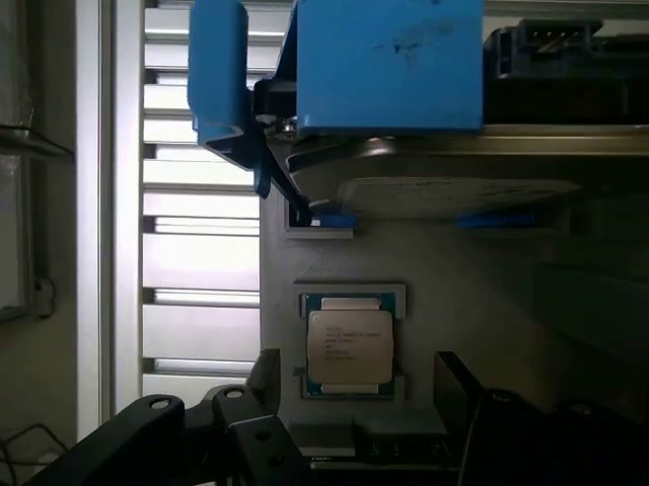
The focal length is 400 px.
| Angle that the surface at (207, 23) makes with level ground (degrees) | 6 |
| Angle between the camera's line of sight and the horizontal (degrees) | 86 |
